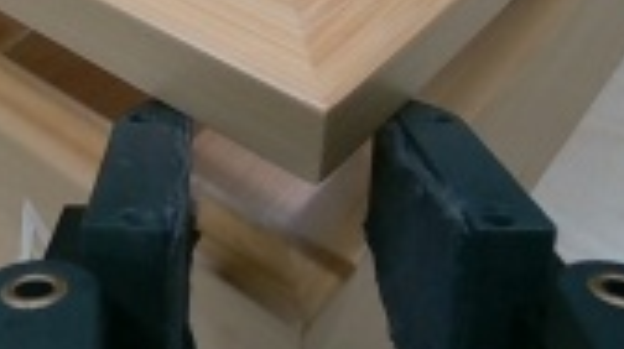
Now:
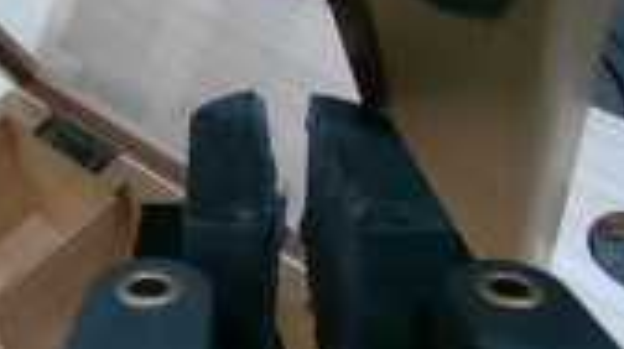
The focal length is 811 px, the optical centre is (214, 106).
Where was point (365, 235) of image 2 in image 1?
on the gripper
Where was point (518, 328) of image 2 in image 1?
on the gripper
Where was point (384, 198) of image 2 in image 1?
on the gripper
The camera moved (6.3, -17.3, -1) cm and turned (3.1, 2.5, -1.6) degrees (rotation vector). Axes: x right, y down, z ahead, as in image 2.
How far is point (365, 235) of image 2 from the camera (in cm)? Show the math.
In image 1: it moves with the camera, so can't triangulate
Depth by eye ~ 7.5 cm
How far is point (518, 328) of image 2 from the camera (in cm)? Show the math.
In image 1: it moves with the camera, so can't triangulate
Depth by eye ~ 6.5 cm
